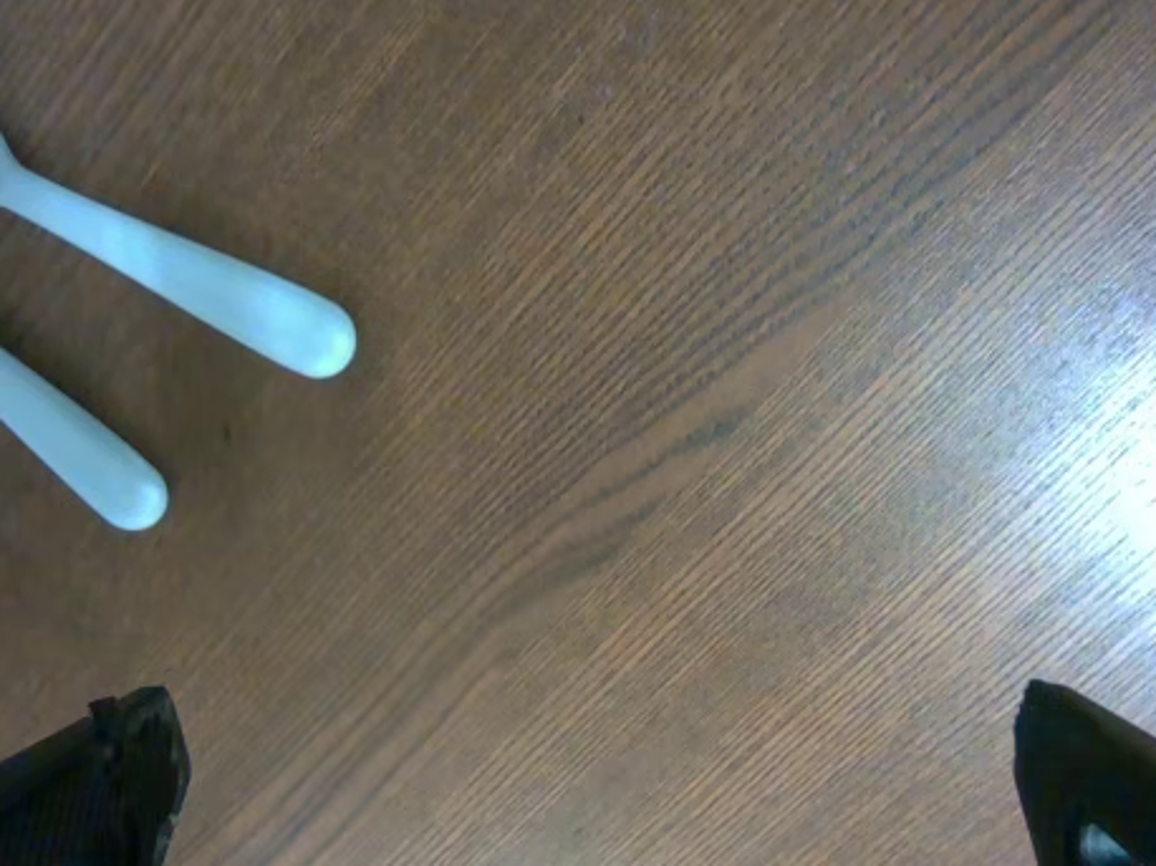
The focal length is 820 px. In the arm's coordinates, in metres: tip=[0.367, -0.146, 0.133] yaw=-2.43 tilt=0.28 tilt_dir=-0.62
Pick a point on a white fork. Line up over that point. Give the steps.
White fork: pixel (278, 319)
Where the gripper would land: (614, 480)
Error right in the picture ~ -0.092 m
Error up in the picture ~ 0.045 m
Picture right, in the arm's axes = (cos(yaw), sin(yaw)) = (cos(-2.43), sin(-2.43)) = (-0.757, -0.653)
Picture up, in the arm's axes = (-sin(yaw), cos(yaw)) = (0.653, -0.757)
Move = error right * picture right + error up * picture up = -0.092 * (-0.757, -0.653) + 0.045 * (0.653, -0.757) = (0.099, 0.026) m
New position = tip + move = (0.367, -0.146) + (0.099, 0.026) = (0.466, -0.120) m
Distance to move = sqrt(0.099**2 + 0.026**2) = 0.102 m
Lined up before the move (within 0.02 m)? 0.102 >= 0.02, so no
